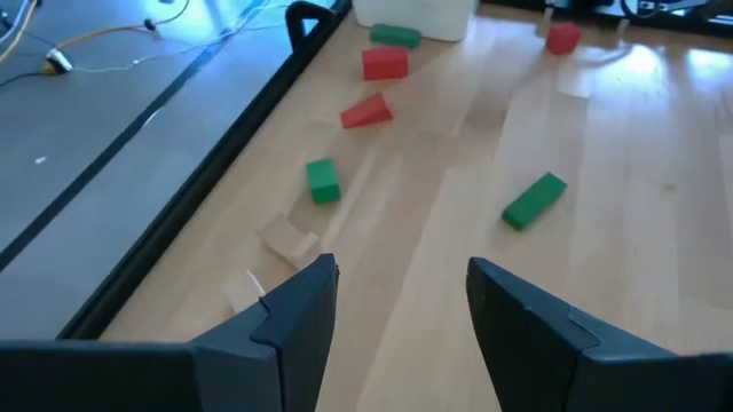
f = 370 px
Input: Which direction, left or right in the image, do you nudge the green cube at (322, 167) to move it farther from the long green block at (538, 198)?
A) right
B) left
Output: B)
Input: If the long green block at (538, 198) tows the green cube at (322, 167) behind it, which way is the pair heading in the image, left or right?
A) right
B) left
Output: A)
